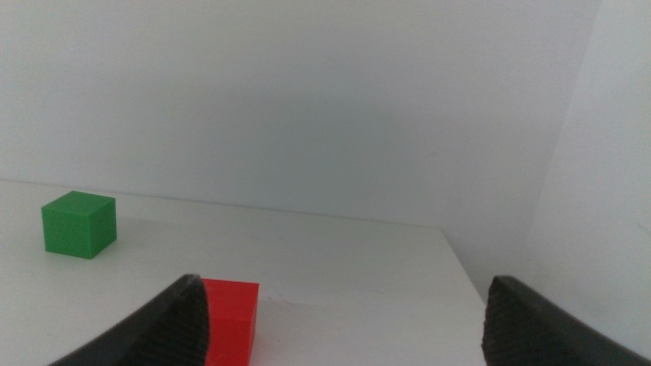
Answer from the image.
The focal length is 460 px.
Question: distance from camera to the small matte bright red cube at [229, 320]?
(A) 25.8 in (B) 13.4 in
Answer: B

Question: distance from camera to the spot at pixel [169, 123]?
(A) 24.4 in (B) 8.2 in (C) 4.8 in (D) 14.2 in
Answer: A

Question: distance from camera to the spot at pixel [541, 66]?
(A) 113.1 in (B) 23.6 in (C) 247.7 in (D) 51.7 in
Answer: B

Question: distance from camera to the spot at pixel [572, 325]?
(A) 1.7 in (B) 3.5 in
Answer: B

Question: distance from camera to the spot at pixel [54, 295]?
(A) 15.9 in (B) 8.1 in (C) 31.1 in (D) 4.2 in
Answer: A

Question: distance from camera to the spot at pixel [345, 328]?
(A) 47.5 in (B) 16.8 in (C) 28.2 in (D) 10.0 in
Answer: B

